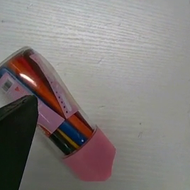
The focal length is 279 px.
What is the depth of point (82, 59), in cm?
27.4
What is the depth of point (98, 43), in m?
0.278
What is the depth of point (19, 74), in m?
0.218
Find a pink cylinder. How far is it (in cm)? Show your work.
Pixel: (54, 115)
Edges: (7, 57), (111, 174)
Size in pixels = √((111 − 7)² + (174 − 57)²) = 157 px
Actual size ≈ 13.2 cm
Depth = focal length × actual size / size in pixels = 279 × 13.2 / 157 = 23.5 cm
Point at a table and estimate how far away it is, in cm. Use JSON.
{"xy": [110, 108], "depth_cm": 27.9}
